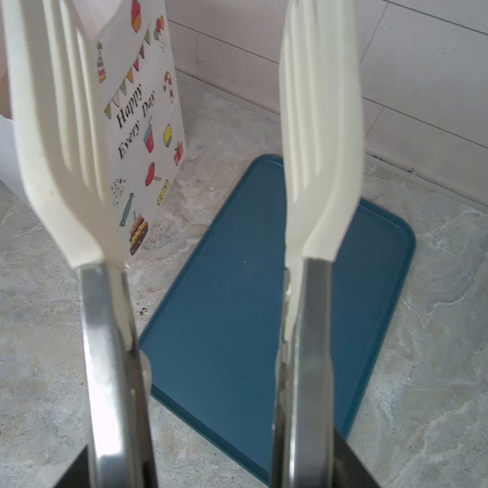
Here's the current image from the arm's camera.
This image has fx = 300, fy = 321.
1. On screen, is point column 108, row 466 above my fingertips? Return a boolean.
false
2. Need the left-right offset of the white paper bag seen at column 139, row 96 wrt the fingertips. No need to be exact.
left: 0.07 metres
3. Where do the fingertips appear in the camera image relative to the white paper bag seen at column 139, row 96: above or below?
below
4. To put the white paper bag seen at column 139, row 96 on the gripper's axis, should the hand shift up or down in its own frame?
up
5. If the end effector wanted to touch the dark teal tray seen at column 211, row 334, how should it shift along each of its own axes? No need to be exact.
right: 0.01 metres, then down: 0.20 metres, then forward: 0.25 metres
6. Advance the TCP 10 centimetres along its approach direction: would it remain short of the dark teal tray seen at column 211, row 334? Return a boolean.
true
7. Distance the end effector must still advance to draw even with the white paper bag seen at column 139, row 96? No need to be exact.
0.29 metres
